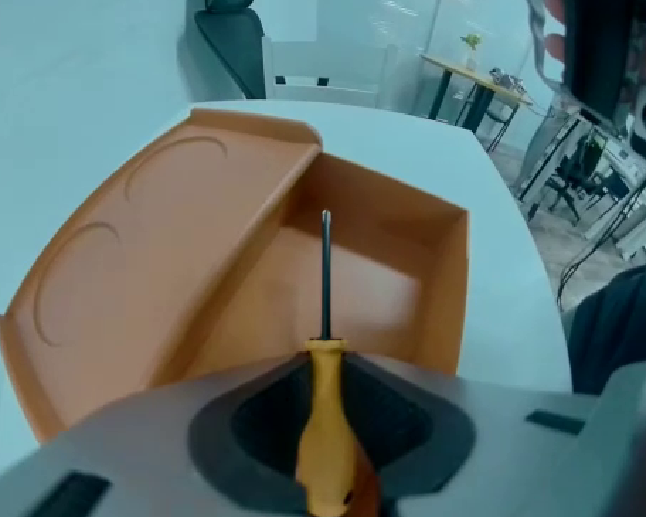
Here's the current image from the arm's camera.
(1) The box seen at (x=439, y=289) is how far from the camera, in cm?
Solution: Maybe 13.9 centimetres.
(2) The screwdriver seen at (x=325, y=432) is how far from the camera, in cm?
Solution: Maybe 9.6 centimetres.
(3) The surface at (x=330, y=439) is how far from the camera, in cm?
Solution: Maybe 9.5 centimetres.
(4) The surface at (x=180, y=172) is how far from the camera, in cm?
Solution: Maybe 13.0 centimetres.
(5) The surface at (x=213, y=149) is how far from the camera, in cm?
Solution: Maybe 14.3 centimetres.
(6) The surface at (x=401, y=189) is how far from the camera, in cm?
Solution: Maybe 14.9 centimetres.
